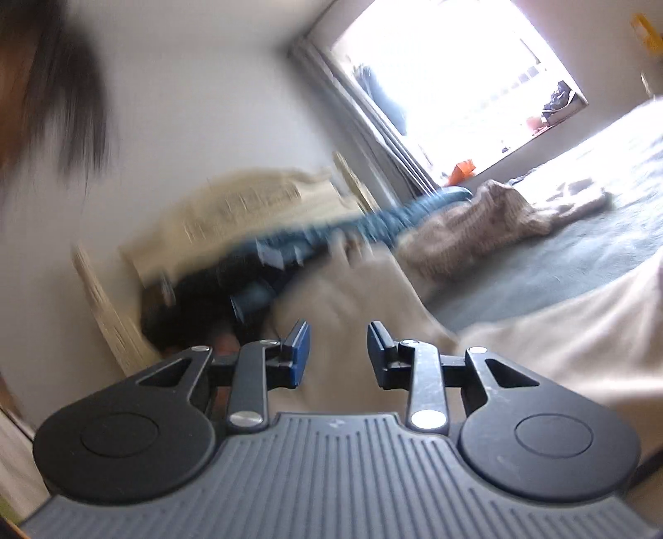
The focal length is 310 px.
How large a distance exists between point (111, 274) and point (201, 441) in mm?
1411

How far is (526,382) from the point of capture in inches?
2.63

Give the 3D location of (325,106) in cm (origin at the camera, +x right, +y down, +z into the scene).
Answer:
(-7.6, -132.3, 251.9)

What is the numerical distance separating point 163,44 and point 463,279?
2520 millimetres

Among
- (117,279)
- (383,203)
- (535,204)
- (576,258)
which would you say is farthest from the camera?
(383,203)

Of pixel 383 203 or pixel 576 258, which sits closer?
pixel 576 258

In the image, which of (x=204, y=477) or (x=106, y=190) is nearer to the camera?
(x=204, y=477)

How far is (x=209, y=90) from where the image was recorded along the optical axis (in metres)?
1.864

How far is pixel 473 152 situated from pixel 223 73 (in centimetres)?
232.1

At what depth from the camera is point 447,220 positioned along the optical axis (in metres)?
0.804

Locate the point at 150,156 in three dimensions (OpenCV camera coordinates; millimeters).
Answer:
(-1012, -555, 1434)

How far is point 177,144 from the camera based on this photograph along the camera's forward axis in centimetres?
155.8

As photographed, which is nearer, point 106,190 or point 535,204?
point 535,204

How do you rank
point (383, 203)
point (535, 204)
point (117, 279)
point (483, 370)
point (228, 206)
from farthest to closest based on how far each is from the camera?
point (383, 203) → point (228, 206) → point (117, 279) → point (535, 204) → point (483, 370)

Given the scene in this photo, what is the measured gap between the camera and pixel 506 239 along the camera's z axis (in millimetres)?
652

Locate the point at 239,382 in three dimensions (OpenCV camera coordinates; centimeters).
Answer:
(-2.4, 3.2, 7.1)

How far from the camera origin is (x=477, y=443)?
0.047 meters

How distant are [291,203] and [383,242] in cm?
74.9

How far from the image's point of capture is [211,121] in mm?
1770

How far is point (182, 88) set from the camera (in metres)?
1.741

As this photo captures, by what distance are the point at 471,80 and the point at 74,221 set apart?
125.17 inches

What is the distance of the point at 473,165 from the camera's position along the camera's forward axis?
235.4 cm

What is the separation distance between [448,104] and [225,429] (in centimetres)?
313.6
